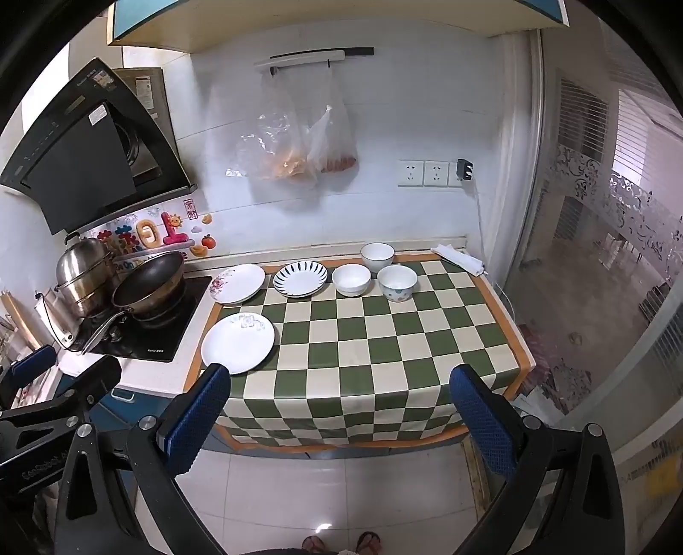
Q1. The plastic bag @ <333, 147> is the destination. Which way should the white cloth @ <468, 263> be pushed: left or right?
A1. left

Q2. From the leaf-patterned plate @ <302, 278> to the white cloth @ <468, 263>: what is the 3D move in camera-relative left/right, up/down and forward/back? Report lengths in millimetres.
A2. right 566 mm; up 53 mm; back 54 mm

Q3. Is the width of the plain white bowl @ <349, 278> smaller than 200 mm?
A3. yes

